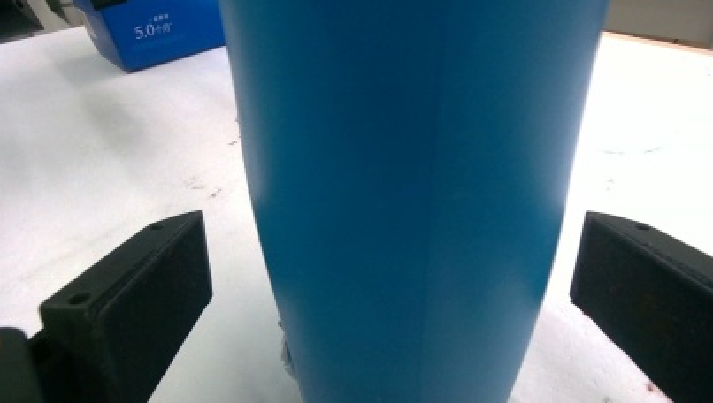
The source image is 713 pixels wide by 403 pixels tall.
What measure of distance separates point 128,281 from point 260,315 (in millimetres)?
90

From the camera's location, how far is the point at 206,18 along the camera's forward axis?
14.72 inches

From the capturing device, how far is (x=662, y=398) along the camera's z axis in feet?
0.38

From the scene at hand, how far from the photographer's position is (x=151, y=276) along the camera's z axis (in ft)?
0.22

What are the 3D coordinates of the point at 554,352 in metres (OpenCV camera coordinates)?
(0.067, 0.051, 0.129)

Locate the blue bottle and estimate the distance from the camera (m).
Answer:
(413, 195), 0.033 m

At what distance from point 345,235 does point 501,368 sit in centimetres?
3.3

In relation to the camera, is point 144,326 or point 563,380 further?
point 563,380

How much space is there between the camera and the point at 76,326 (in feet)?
0.17

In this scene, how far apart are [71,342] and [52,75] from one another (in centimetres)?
43.0

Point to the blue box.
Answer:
[156,22]

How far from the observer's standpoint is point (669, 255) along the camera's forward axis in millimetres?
70

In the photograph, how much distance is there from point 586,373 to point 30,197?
10.91 inches

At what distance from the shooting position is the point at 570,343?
0.13 metres

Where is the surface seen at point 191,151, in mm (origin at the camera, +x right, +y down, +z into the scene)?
(-104, -32, 241)

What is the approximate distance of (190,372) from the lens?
130mm

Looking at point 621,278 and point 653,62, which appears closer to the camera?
point 621,278

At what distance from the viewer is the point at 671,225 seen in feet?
0.56

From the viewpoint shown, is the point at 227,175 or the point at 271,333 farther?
the point at 227,175
